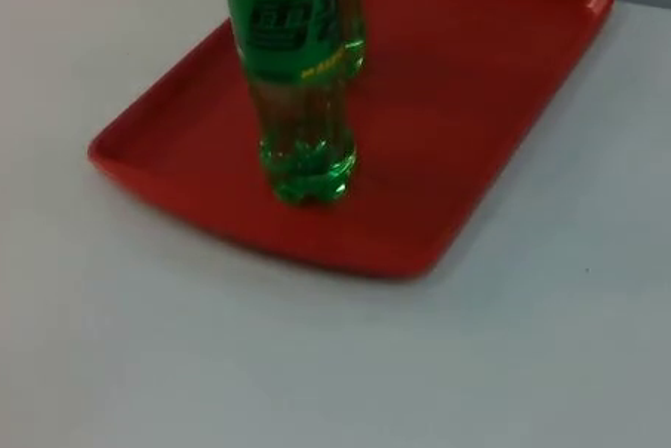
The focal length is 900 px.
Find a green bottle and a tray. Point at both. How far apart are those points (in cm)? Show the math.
Green bottle: at (282, 0), depth ≈ 46.5 cm
Tray: at (476, 40), depth ≈ 67.8 cm
Difference in the image plane ≈ 13.5 cm
Depth difference = 67.8 - 46.5 = 21.3 cm
Distance = √(difference in the image plane² + depth difference²) = √(13.5² + 21.3²) = 25.2 cm
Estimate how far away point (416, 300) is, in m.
0.520
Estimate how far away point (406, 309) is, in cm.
51.7
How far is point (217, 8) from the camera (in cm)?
73.6
